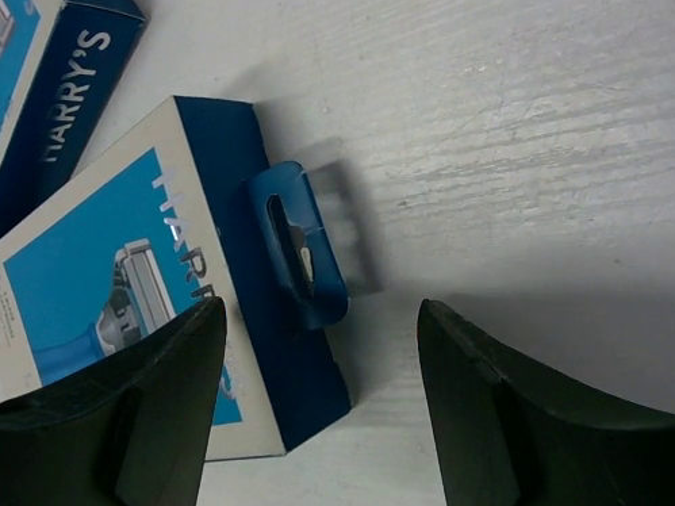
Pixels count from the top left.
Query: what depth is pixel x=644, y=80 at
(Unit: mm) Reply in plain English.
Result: Looking through the camera, pixel x=644, y=80 is about 118 millimeters away.
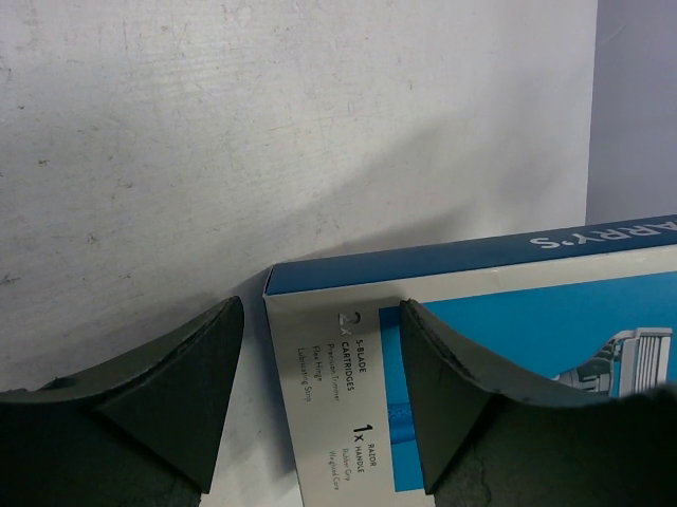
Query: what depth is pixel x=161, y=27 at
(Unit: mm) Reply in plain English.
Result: Looking through the camera, pixel x=161, y=27 is about 133 millimeters away.
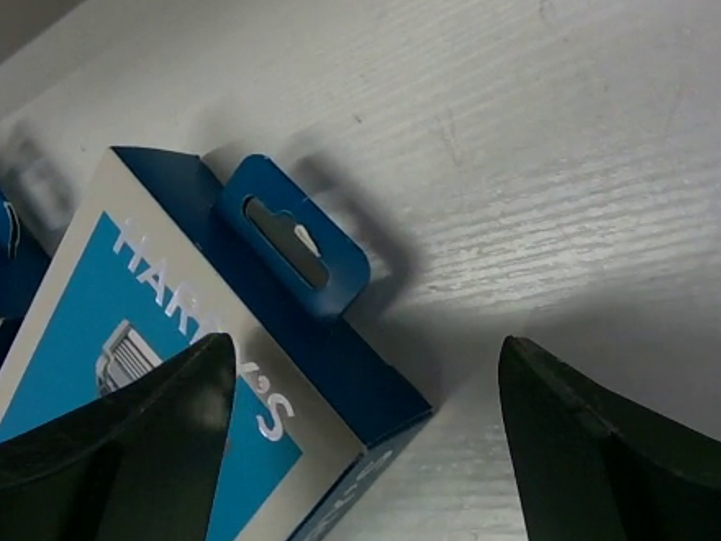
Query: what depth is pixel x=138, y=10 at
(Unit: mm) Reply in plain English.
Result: Looking through the camera, pixel x=138, y=10 is about 221 millimeters away.
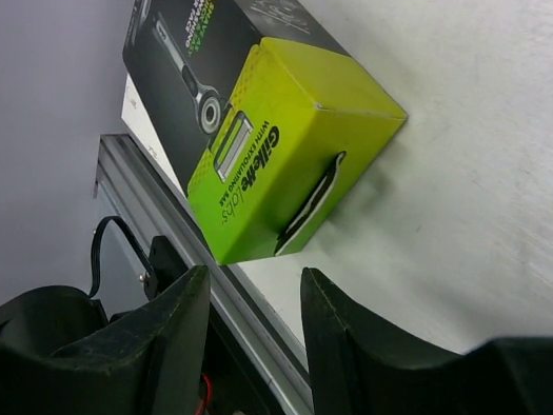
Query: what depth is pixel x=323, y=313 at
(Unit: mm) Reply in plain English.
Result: Looking through the camera, pixel x=323, y=313 is about 97 millimeters away.
